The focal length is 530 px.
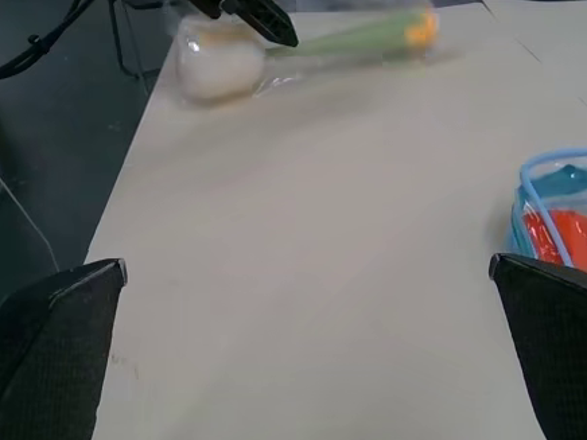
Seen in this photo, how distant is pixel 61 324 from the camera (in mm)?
73

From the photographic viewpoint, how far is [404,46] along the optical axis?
1.851ft

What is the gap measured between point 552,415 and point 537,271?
0.075 ft

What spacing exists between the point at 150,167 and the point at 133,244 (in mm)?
97

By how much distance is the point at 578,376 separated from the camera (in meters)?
0.07

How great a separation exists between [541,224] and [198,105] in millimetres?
335

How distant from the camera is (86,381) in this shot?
0.265ft

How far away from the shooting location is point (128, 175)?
41.9cm

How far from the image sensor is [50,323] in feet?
0.23

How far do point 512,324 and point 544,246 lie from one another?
215 millimetres

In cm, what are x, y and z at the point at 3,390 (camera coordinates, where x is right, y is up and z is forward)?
(-3.2, -1.9, 5.8)

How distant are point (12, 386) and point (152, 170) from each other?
0.38 metres

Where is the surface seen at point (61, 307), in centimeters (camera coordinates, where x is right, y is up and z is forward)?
(-3.3, -1.2, 7.4)

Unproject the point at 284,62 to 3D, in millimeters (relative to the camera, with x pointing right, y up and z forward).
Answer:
(-9, 160, 540)

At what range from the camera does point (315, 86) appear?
0.53 m

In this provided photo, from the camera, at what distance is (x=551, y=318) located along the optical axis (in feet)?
0.27

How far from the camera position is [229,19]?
0.47m
